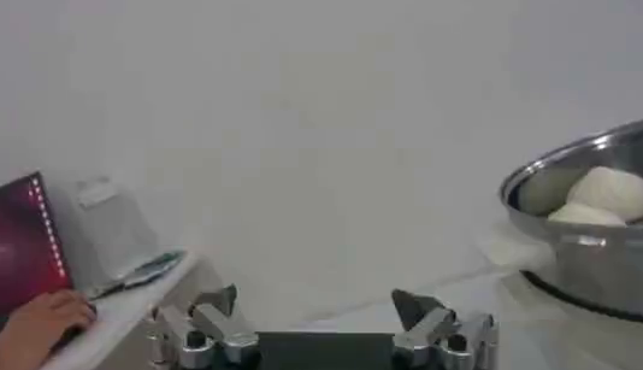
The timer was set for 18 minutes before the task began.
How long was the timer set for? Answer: 18 minutes
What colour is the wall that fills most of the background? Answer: White or pale grey
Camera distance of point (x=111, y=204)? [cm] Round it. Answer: About 73 cm.
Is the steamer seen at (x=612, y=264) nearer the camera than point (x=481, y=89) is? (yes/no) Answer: Yes.
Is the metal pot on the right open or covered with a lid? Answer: Open
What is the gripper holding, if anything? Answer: The gripper isn't holding anything.
